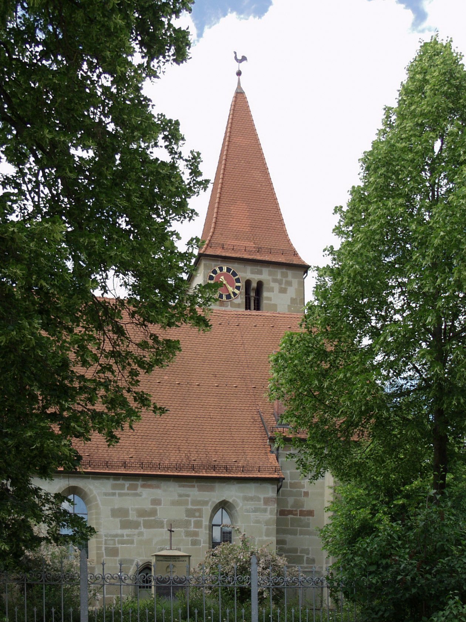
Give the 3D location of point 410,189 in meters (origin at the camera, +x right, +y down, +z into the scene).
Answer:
(2.82, -1.92, 13.43)

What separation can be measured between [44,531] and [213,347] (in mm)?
7141

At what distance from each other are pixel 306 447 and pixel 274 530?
4351 millimetres

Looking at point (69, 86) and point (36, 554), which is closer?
point (69, 86)

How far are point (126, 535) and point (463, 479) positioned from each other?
23.2 feet

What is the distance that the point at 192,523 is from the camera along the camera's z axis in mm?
18359

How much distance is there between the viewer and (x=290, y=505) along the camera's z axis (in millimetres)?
19641

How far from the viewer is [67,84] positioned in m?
9.27

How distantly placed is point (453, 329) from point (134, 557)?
28.3 ft

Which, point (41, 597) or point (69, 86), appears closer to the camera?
point (69, 86)

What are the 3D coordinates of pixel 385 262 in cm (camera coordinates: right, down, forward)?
(246, -78, 1367)

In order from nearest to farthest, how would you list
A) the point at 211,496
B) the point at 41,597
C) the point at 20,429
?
the point at 20,429 < the point at 41,597 < the point at 211,496

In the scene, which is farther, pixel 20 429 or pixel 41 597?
pixel 41 597

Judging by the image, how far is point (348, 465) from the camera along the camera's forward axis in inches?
577

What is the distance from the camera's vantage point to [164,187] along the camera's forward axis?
10.2m

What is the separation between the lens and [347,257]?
541 inches

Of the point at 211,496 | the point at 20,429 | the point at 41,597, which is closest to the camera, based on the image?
the point at 20,429

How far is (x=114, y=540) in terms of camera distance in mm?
17859

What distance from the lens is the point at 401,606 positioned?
10.2 meters

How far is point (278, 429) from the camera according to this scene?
18859mm

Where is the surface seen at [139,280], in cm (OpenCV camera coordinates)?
(-108, -35, 982)

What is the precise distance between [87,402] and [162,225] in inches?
89.5

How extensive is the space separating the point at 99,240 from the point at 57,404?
187 cm
